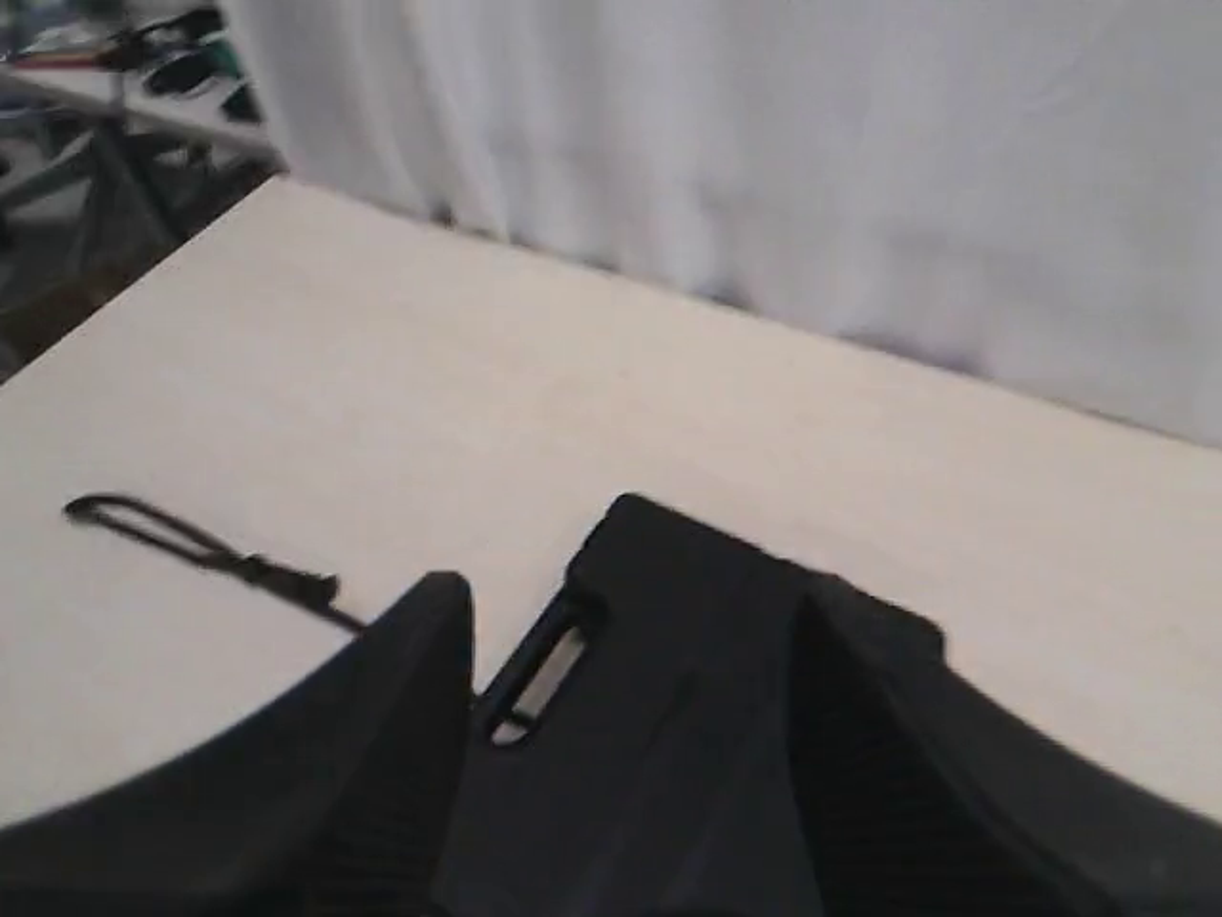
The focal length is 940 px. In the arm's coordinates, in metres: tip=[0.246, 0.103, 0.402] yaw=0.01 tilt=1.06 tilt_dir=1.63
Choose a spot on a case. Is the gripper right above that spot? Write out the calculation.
Case: pixel (707, 669)
Spot straight below the gripper: below the picture
Offset right in the picture ≈ 0.029 m
Offset up in the picture ≈ 0.176 m
Picture right, in the arm's axes = (cos(yaw), sin(yaw)) = (cos(0.01), sin(0.01)) = (1.000, 0.010)
Picture up, in the arm's axes = (-sin(yaw), cos(yaw)) = (-0.010, 1.000)
Move = offset right × picture right + offset up × picture up = 0.029 × (1.000, 0.010) + 0.176 × (-0.010, 1.000) = (0.027, 0.176) m
Goal = tip + move = (0.246, 0.103) + (0.027, 0.176) = (0.273, 0.279) m
Distance to move = √(0.027² + 0.176²) = 0.178 m
Lined up (within 0.02 m)? 0.178 ≥ 0.02, so no
